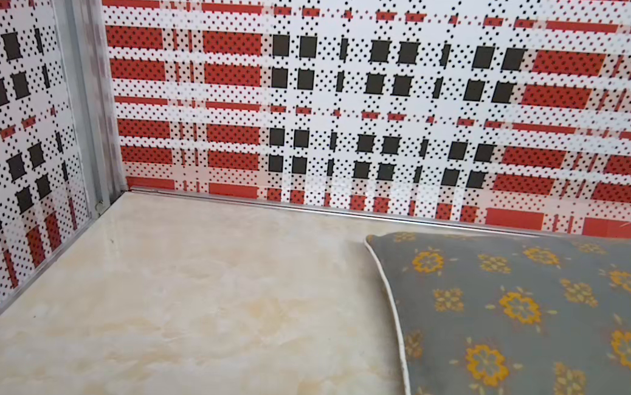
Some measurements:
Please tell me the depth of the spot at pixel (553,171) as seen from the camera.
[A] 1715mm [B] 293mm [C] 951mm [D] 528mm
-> D
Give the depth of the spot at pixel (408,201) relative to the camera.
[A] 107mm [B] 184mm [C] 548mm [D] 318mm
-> C
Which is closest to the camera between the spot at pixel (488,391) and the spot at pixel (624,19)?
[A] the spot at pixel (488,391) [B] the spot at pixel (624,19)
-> A
